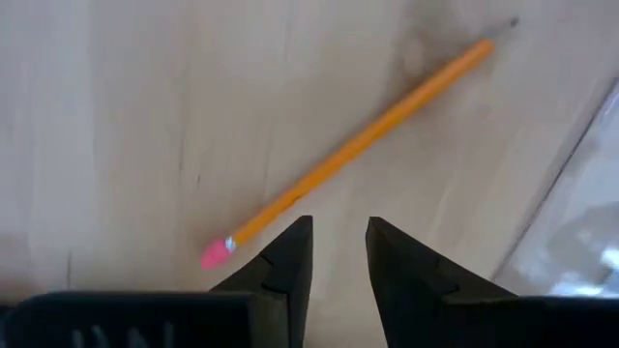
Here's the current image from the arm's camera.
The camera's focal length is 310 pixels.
Query: The orange pencil at [358, 145] — depth? Reply in plain English.
Result: 15.4 cm.
Query: Vertical misalignment, gripper frame, to the orange pencil at [358, 145]: how much and which way? Reply in plain English.
Result: Around 1.7 cm up, I think.
Query: How far must the arm move sideways so the gripper is aligned with the orange pencil at [358, 145]? Reply in plain English.
Result: 1.2 cm to the right.
